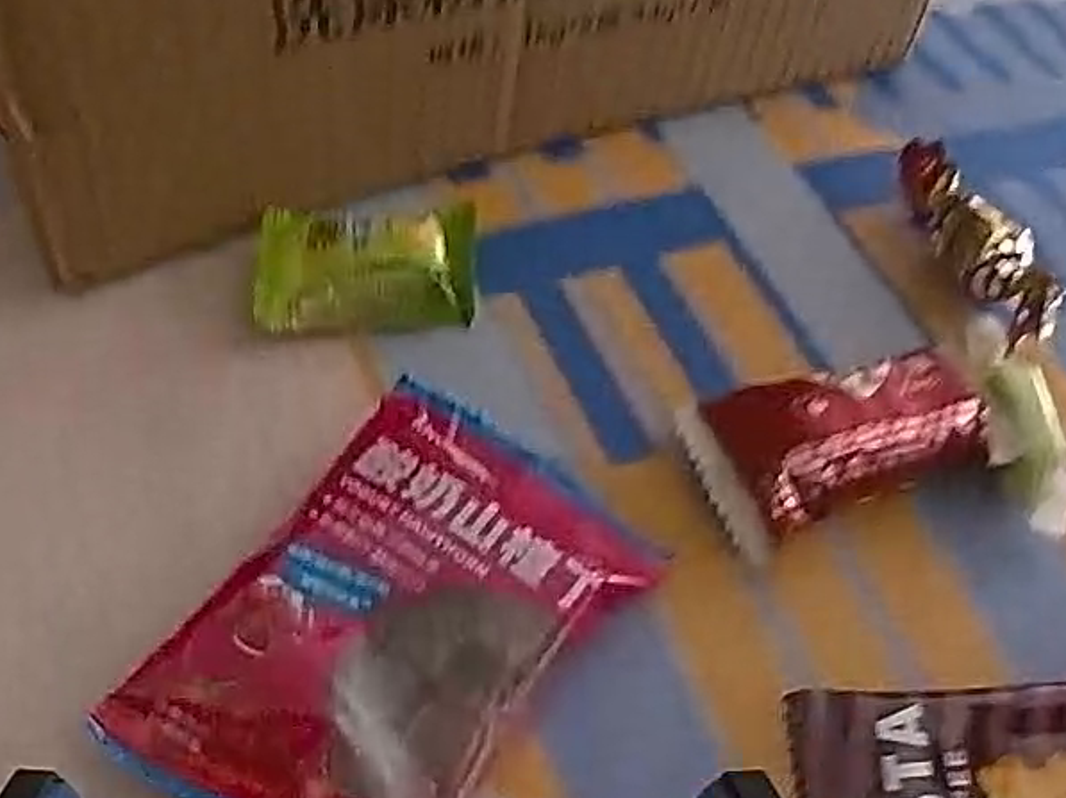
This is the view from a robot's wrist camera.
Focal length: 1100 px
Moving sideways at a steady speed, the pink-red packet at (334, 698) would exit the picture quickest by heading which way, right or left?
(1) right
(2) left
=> 2
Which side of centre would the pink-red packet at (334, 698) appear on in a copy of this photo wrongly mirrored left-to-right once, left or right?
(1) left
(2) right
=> 2
